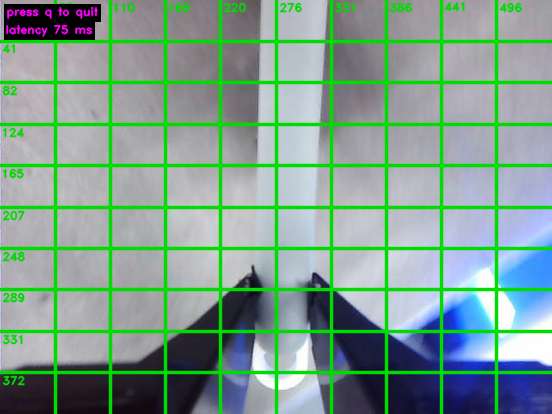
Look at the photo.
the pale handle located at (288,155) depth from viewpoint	0.110 m
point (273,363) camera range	0.126 m
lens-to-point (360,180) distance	0.246 m
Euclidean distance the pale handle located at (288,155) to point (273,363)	0.067 m
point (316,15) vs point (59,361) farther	point (59,361)
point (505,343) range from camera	0.242 m
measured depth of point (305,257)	0.116 m
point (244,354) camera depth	0.111 m
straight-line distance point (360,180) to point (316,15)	0.150 m
